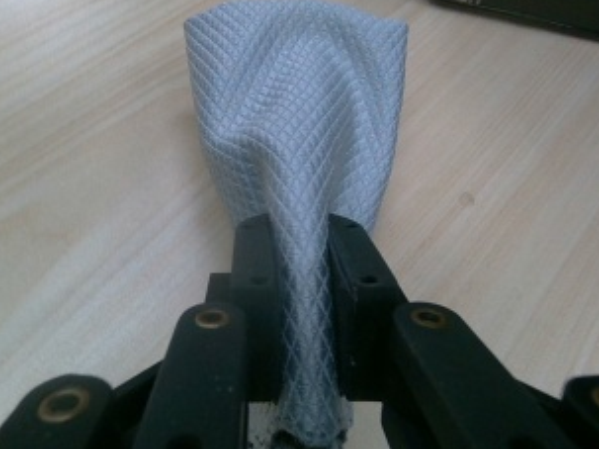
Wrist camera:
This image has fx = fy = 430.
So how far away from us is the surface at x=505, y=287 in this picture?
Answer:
0.166 metres.
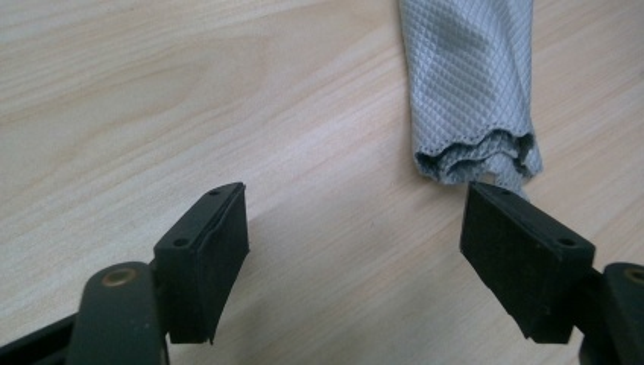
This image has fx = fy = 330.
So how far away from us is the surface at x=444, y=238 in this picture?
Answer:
0.131 metres.
